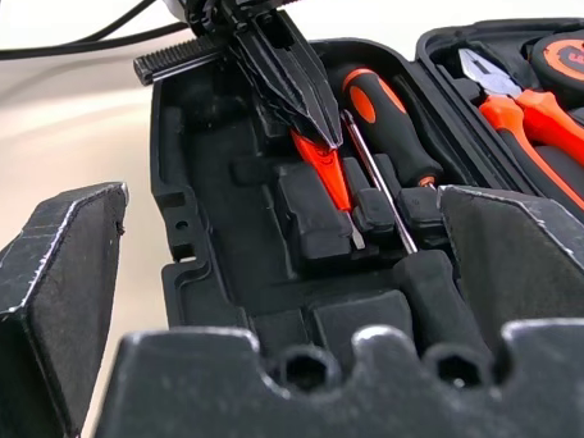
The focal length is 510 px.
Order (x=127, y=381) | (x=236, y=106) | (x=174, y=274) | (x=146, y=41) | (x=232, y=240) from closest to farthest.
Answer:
(x=127, y=381) < (x=174, y=274) < (x=232, y=240) < (x=236, y=106) < (x=146, y=41)

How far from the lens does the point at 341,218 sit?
21.2cm

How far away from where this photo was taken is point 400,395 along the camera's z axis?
47 millimetres

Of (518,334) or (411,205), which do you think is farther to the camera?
(411,205)

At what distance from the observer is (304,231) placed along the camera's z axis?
207 millimetres

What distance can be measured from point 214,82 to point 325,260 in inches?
4.77

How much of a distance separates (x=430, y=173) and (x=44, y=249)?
0.641ft

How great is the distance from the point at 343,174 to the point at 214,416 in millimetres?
195

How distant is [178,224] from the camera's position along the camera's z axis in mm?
194

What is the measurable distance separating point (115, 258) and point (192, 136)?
16.5 centimetres

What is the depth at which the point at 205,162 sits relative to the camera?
0.800 ft

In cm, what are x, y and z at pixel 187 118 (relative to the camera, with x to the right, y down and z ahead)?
(-5.4, -5.2, 25.6)

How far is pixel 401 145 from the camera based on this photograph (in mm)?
243

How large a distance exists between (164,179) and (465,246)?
13.9cm

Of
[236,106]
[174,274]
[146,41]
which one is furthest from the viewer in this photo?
[146,41]

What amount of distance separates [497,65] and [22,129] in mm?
271

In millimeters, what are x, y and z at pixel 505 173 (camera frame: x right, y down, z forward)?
(94, -20, 230)

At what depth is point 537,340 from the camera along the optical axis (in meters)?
0.054

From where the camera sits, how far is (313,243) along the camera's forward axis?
8.10 inches

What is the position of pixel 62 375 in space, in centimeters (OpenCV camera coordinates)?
(-3.0, 2.0, 6.5)

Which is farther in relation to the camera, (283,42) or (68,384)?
(283,42)

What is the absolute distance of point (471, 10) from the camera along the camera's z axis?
381mm

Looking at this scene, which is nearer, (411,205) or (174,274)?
(174,274)
